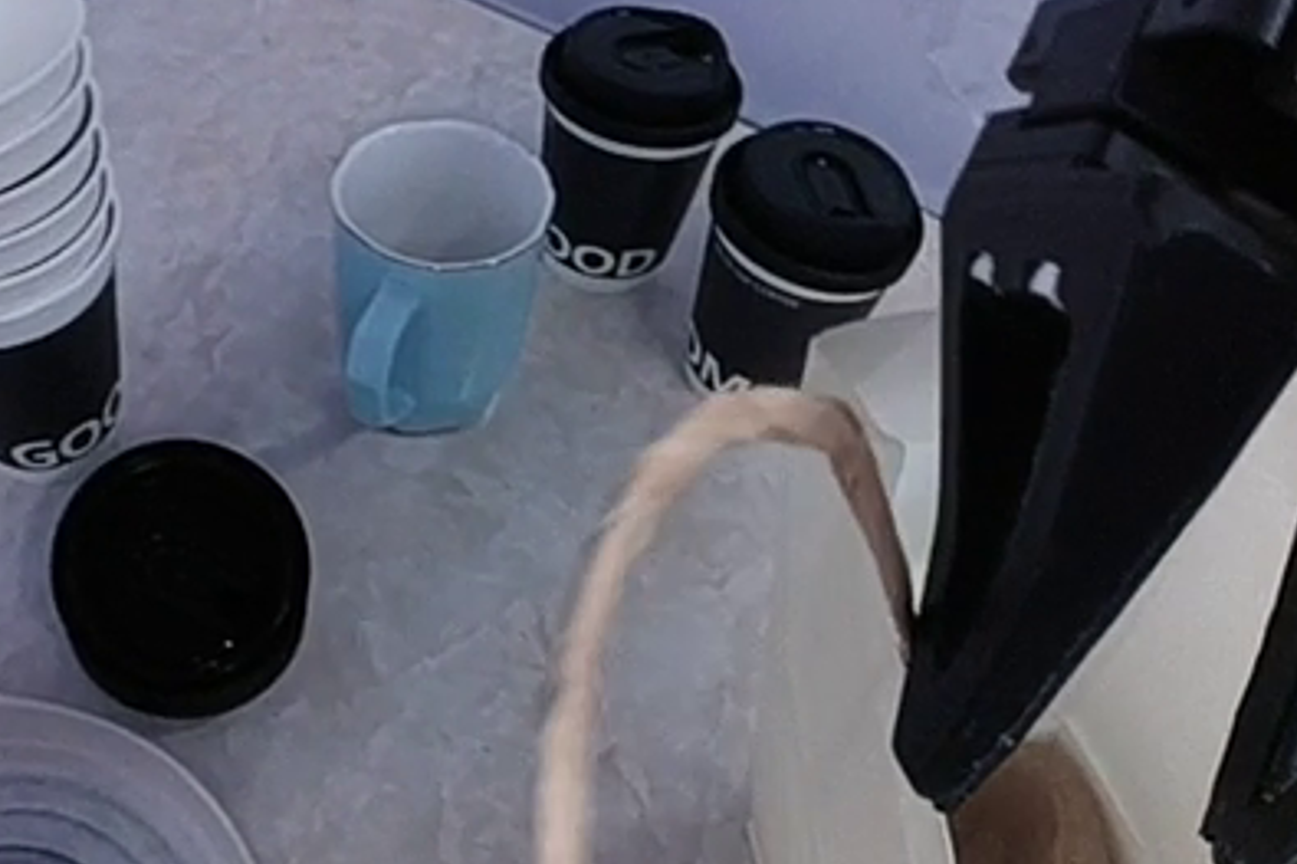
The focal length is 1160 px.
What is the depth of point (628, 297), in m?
0.554
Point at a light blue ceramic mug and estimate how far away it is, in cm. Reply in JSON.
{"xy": [435, 294], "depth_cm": 39.0}
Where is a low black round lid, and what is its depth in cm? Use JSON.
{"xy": [178, 576], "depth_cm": 36.8}
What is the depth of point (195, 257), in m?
0.500
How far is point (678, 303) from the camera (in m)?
0.560
